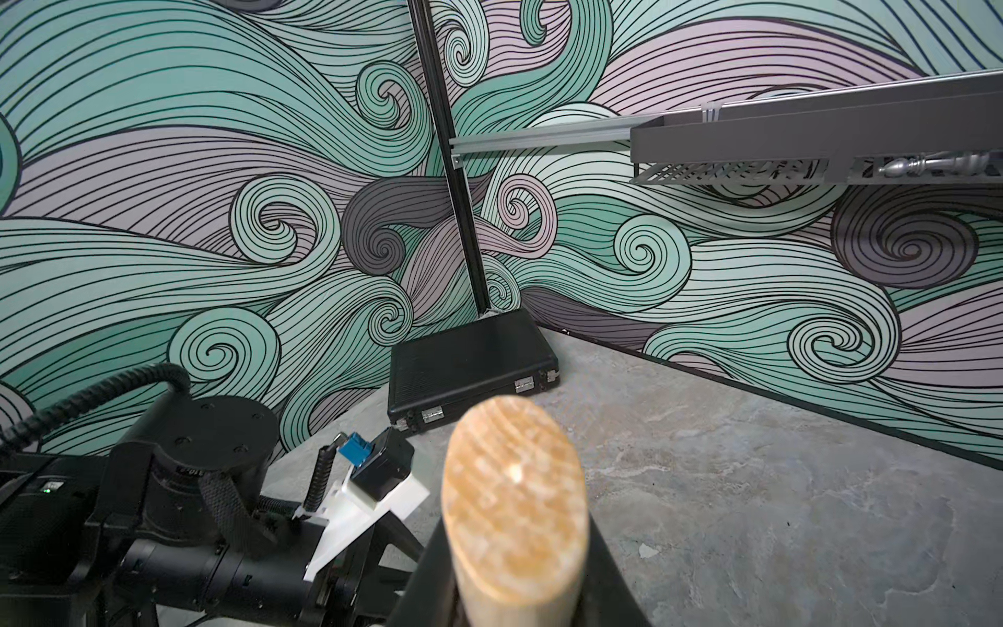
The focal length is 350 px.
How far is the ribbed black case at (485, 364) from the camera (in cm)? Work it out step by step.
Real size ≈ 29.9 cm
Edges: (389, 394), (548, 345)
Size in pixels = √((548 - 389)² + (394 - 345)²) = 166 px
Distance = focal length · real size / size in pixels = 350 · 29.9 / 166 = 63.0 cm
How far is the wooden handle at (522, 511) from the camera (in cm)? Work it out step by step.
Real size ≈ 2.8 cm
Edges: (442, 511), (587, 511)
Size in pixels = 587 - 442 = 145 px
Distance = focal length · real size / size in pixels = 350 · 2.8 / 145 = 6.8 cm
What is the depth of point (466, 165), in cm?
83.9
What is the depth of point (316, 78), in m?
0.600
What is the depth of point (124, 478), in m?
0.196
